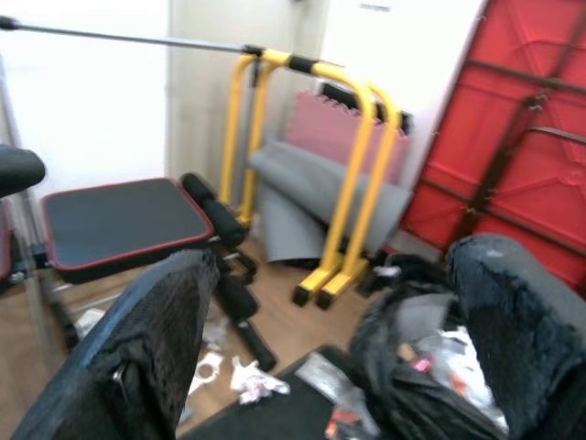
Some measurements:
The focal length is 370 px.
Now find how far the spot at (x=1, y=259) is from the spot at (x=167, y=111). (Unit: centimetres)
About 71.1 cm, straight-line.
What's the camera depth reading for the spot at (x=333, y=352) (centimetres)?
Roughly 110.9 cm from the viewpoint.
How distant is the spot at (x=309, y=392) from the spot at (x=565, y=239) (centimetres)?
My estimate is 85.8 cm.
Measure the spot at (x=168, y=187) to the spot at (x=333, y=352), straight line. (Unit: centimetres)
67.1 cm or so.
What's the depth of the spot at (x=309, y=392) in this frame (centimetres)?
98.1 cm or so.
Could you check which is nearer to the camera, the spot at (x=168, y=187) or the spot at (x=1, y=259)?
The spot at (x=1, y=259) is in front.
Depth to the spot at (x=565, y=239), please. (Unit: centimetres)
108.3 cm.
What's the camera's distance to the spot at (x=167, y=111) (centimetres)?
I'd estimate 119.3 cm.
